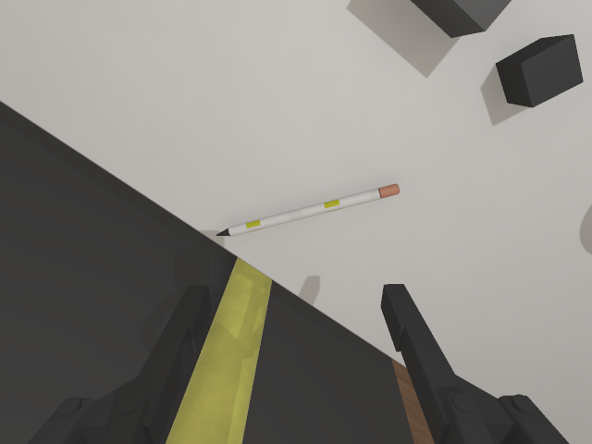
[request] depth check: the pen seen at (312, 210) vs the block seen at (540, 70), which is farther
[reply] The pen
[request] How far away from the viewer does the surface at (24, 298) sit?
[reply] Around 16.4 inches
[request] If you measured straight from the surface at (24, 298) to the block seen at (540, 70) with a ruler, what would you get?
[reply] Around 22.3 inches
